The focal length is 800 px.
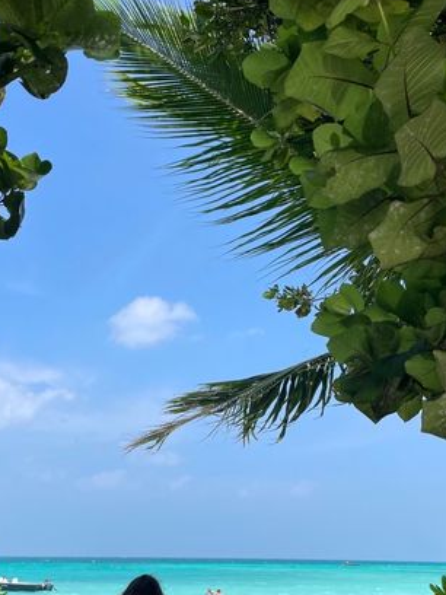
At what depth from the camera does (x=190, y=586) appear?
30.2m

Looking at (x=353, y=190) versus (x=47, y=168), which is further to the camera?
(x=47, y=168)

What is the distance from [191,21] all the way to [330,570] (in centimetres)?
4438

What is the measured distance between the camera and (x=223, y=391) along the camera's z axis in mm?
6127

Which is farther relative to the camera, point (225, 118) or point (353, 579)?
point (353, 579)

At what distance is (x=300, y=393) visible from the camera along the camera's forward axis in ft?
19.4

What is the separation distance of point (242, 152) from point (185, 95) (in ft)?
1.77

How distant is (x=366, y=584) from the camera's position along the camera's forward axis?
31952mm

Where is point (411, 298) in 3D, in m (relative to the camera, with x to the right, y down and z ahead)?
(0.20, 0.00, 0.87)

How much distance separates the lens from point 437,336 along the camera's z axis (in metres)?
0.83

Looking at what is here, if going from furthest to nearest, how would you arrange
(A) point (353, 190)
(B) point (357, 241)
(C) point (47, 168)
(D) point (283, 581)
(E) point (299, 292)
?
(D) point (283, 581) > (E) point (299, 292) > (C) point (47, 168) > (B) point (357, 241) > (A) point (353, 190)

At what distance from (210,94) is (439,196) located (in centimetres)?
466

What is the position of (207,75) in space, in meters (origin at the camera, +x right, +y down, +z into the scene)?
(-0.10, -1.40, 5.06)

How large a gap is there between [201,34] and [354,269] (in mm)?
1996

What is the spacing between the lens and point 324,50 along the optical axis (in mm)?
709

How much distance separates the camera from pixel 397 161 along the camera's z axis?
0.67 metres

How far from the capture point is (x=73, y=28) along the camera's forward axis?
2.85 ft

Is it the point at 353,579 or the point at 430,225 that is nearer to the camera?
the point at 430,225

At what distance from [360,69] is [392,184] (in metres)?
0.11

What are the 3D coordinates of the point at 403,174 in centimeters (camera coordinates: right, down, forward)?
(13, -9, 60)

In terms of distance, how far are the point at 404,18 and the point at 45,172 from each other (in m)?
0.74

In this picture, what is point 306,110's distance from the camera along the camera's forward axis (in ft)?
3.15

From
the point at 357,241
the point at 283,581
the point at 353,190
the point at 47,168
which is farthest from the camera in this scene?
the point at 283,581
